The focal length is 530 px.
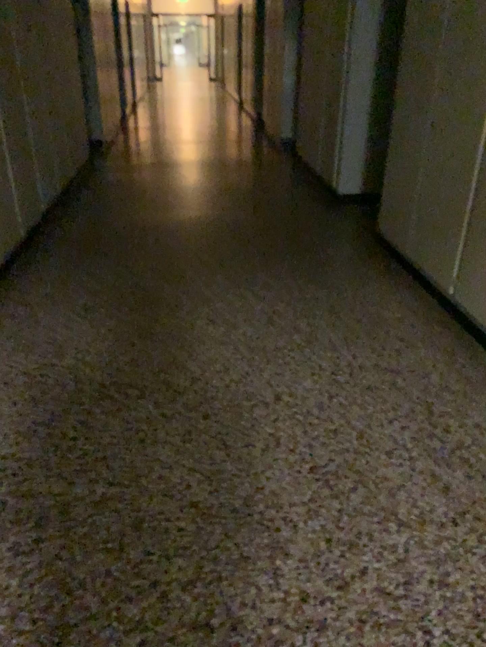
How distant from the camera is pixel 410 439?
2055 mm

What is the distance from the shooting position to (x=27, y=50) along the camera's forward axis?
13.2 feet

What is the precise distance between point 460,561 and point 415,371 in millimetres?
1039

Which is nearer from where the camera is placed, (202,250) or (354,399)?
(354,399)

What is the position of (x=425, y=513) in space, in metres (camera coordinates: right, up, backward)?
(0.60, -0.64, -1.72)

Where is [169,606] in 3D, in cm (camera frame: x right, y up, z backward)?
(-20, -79, -145)

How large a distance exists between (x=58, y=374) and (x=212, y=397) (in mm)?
746

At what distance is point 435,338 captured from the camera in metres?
2.75

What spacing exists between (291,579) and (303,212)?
3779mm

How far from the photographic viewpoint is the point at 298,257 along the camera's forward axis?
151 inches

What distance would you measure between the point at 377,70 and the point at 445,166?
2196 mm

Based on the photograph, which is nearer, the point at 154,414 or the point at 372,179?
the point at 154,414

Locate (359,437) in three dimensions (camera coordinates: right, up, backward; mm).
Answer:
(462, -475, -2078)

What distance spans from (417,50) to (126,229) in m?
2.50

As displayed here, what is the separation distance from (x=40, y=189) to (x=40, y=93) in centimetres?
80

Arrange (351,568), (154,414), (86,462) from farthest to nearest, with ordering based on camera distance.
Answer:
(154,414) > (86,462) > (351,568)

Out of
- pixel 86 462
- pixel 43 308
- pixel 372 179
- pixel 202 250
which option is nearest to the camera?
pixel 86 462

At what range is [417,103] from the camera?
3.18 meters

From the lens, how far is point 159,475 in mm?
1883

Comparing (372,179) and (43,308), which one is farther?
(372,179)

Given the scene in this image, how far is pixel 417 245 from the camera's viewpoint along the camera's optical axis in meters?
3.26

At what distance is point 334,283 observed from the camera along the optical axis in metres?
3.44

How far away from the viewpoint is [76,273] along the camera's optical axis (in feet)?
11.6
